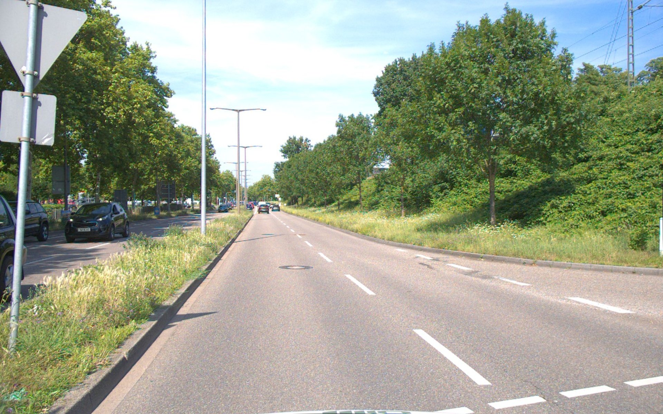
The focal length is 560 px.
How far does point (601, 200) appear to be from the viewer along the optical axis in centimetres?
2001

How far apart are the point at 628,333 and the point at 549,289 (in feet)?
11.6

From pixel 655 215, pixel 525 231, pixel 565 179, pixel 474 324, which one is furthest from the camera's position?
pixel 565 179

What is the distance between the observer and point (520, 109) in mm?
20910

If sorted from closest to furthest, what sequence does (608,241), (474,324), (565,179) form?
(474,324) → (608,241) → (565,179)

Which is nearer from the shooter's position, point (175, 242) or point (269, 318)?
point (269, 318)

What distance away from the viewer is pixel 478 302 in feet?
28.1

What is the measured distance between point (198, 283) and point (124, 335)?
15.6 feet

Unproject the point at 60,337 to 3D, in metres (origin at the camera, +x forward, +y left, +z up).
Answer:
(4.82, 2.39, -1.10)

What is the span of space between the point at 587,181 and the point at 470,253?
9.24 metres

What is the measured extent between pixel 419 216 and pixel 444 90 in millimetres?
14905

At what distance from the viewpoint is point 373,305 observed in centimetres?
822

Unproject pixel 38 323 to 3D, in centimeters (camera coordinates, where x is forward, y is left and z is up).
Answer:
(508, 272, -104)

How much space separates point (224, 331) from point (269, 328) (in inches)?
21.4

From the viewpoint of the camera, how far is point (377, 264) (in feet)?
47.6

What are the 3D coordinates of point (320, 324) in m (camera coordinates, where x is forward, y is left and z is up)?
(6.80, 0.19, -1.41)

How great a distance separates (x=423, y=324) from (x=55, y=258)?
1211 cm

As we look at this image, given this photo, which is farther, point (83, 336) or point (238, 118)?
point (238, 118)

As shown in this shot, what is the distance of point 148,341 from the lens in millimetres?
5913

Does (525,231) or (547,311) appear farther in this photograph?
(525,231)

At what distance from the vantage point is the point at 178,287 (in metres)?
8.63

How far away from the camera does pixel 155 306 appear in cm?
693

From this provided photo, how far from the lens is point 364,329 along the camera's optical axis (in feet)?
21.8
